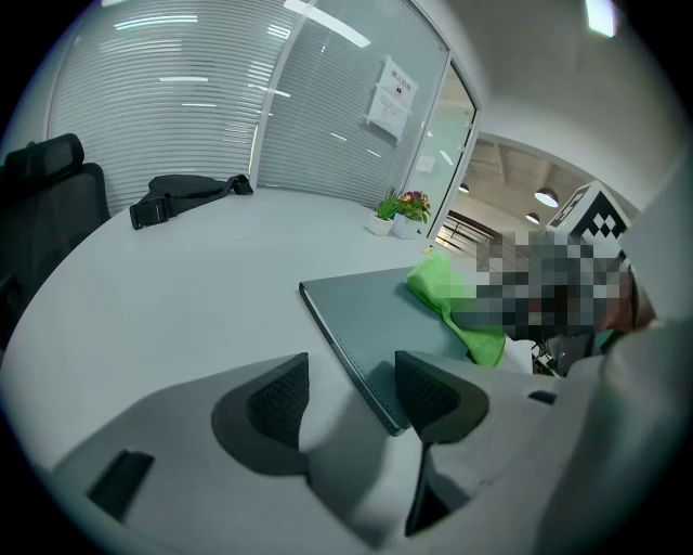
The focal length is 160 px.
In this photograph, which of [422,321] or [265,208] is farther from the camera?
[265,208]

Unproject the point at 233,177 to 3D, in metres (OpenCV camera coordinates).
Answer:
(-0.420, -0.357, 0.472)

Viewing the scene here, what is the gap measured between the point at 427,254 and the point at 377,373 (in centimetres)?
39.9

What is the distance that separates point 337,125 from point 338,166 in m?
0.23

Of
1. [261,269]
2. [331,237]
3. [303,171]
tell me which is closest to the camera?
[261,269]

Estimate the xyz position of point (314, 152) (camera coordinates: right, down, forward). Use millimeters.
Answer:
(-173, -632, 717)

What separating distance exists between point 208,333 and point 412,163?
153.2 centimetres

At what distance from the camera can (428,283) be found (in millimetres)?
167

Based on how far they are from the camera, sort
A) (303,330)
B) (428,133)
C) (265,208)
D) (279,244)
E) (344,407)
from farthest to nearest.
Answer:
(428,133)
(265,208)
(279,244)
(303,330)
(344,407)

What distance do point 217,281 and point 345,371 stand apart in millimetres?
152

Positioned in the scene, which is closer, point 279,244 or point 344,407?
point 344,407

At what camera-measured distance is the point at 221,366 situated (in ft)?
0.27

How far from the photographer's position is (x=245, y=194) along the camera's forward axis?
49.3cm

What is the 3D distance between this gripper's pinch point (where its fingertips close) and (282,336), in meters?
0.06

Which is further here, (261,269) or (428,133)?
(428,133)

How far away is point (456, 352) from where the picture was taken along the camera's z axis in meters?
0.12

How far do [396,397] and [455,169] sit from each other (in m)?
2.41

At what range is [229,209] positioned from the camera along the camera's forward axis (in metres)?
0.33

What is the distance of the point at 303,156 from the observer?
2.307 feet

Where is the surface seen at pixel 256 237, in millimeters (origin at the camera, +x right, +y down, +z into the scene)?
(-151, -61, 244)

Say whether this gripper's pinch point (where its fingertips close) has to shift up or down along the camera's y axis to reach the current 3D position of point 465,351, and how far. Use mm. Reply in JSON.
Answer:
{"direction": "down", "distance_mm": 25}

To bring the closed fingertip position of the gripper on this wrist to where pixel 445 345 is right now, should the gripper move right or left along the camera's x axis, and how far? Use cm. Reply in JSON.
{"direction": "right", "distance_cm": 7.8}

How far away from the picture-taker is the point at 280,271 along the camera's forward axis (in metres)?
0.19

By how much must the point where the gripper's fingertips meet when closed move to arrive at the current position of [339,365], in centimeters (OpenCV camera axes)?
(-1.4, 1.4, 0.1)

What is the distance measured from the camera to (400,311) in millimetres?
163

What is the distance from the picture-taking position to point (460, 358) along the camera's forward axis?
11.6 centimetres

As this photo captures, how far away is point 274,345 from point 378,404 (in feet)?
0.27
